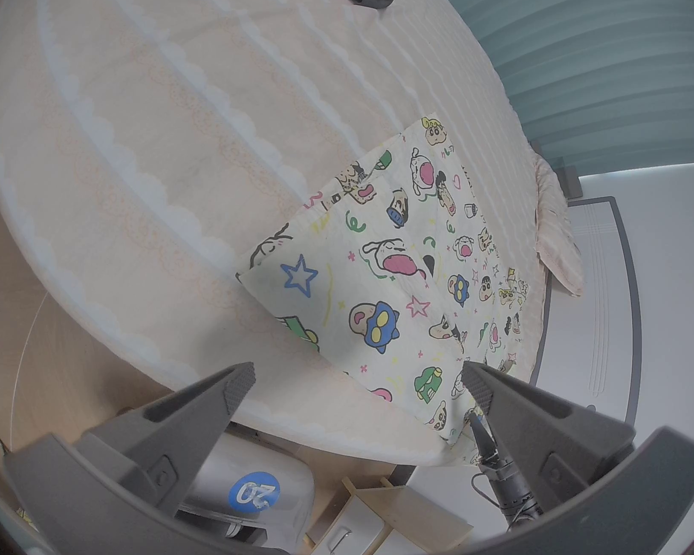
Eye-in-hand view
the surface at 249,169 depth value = 5.3 in
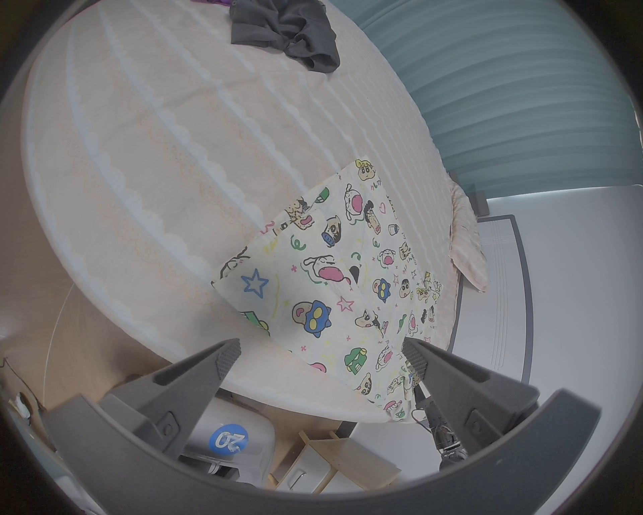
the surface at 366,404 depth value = 10.7 in
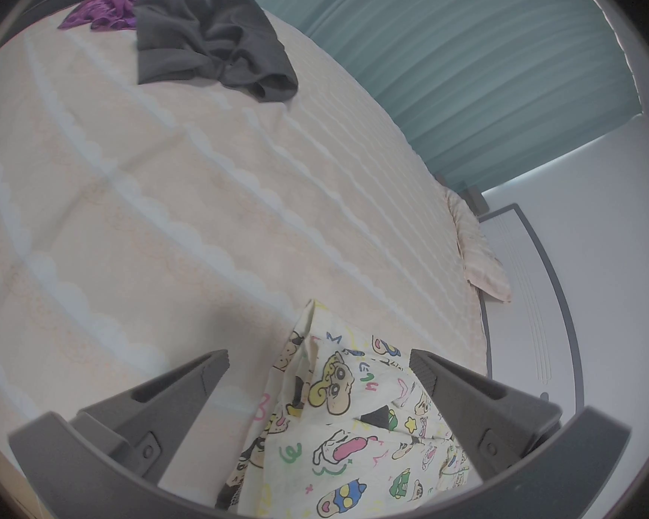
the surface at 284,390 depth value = 4.8 in
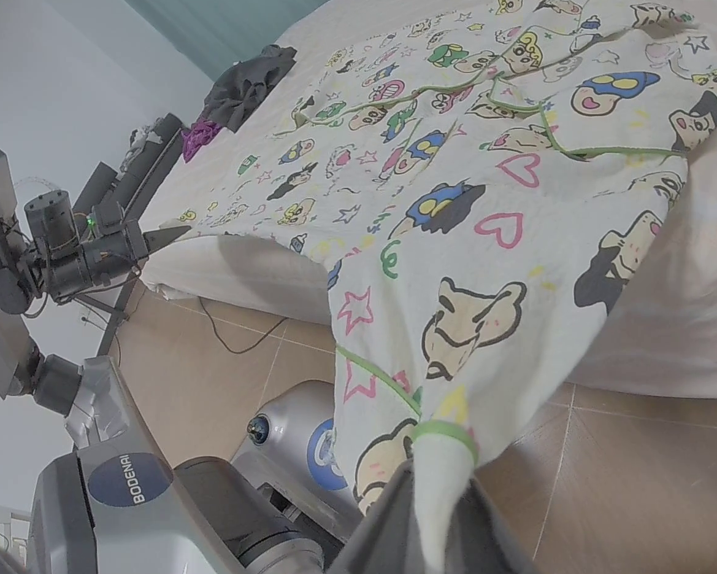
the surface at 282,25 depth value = 67.1 in
